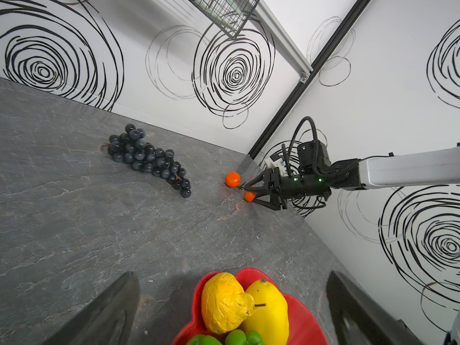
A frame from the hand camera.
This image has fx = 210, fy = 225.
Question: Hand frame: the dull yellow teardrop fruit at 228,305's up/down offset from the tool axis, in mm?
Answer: down by 139 millimetres

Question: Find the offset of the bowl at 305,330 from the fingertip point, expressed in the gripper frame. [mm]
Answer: right by 107 millimetres, then down by 256 millimetres, then forward by 107 millimetres

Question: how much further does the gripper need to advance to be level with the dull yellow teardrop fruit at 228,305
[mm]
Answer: approximately 73 millimetres

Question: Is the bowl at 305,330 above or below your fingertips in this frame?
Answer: below

